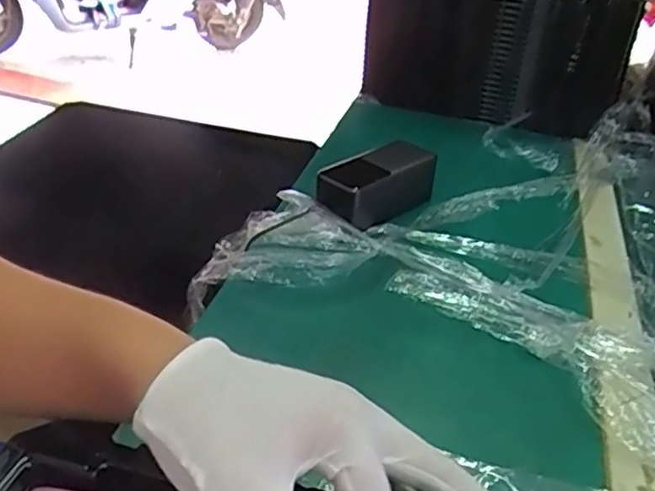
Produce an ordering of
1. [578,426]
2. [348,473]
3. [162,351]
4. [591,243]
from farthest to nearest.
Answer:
[591,243], [578,426], [162,351], [348,473]

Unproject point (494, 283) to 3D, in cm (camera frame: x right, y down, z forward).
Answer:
(14.2, 3.2, 56.4)

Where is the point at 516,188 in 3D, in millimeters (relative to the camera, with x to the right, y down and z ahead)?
(203, -61, 712)

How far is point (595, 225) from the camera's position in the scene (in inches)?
27.10

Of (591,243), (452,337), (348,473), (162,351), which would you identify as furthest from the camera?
(591,243)

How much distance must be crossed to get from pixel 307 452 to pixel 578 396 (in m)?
0.269

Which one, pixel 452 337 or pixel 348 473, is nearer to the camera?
pixel 348 473

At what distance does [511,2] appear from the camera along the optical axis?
0.828 metres

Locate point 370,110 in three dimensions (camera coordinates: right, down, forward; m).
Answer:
(0.062, -0.196, 0.965)

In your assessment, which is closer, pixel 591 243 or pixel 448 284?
pixel 448 284

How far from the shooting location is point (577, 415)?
0.450 metres

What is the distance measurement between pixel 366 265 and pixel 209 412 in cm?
34.3

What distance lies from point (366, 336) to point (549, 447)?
0.164m

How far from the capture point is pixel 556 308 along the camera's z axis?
54.2 cm

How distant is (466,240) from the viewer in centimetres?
63.0

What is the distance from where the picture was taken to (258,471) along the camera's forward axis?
0.240 metres

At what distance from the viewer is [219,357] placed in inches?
11.03

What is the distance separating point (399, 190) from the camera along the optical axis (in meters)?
0.659

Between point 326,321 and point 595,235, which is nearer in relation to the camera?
point 326,321

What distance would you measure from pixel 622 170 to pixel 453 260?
313 mm

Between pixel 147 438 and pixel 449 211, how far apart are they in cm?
48.4

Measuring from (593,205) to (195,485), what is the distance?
61.5cm

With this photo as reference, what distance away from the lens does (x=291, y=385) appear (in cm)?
27.5
